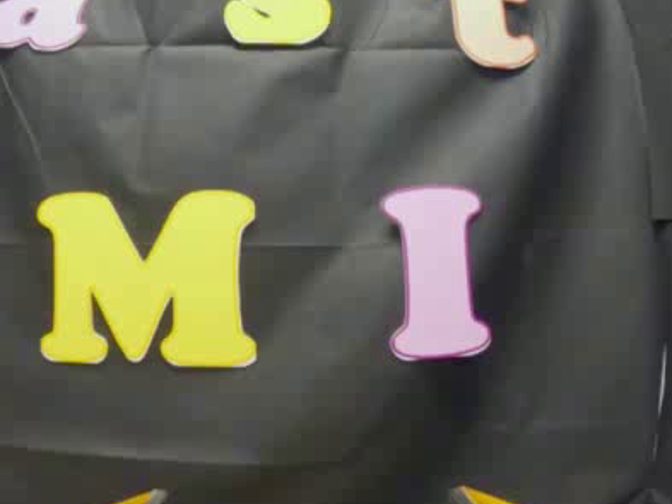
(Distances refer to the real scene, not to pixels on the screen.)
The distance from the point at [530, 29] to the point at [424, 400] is 87.5 cm.
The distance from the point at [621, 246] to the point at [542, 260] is 15.6 cm.
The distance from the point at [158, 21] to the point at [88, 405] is 77.0 cm.
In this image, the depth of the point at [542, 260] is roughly 90.4 cm.
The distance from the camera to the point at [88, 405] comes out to 75.2 cm.
